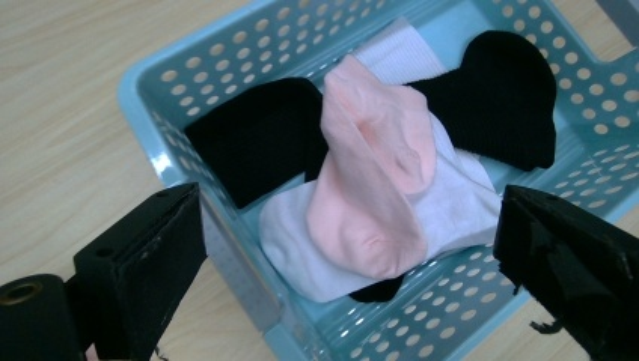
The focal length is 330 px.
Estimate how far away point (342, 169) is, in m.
0.214
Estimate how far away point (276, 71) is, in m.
0.247
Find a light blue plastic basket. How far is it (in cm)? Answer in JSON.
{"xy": [282, 39], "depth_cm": 21.7}
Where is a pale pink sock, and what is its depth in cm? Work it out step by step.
Location: (379, 169)
Endpoints: (360, 273), (385, 87)
Span in the image = √((385 − 360)² + (273 − 87)²) = 188 px
Physical span ≈ 12.3 cm
Depth = focal length × physical span / span in the image = 330 × 12.3 / 188 = 21.6 cm
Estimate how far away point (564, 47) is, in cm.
24.8
